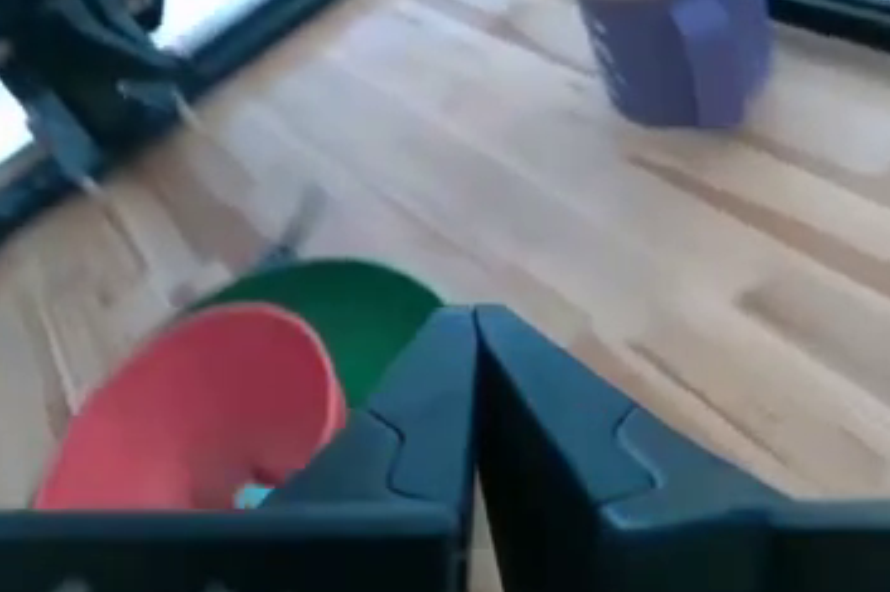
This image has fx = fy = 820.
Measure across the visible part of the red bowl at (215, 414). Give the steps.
Physical size ≈ 14.8 cm
Edges: (35, 499), (326, 354)
Size in pixels = sqrt((326 - 35)^2 + (499 - 354)^2) = 325 px
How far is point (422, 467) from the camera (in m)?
0.06
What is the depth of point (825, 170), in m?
0.43
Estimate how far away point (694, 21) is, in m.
0.42
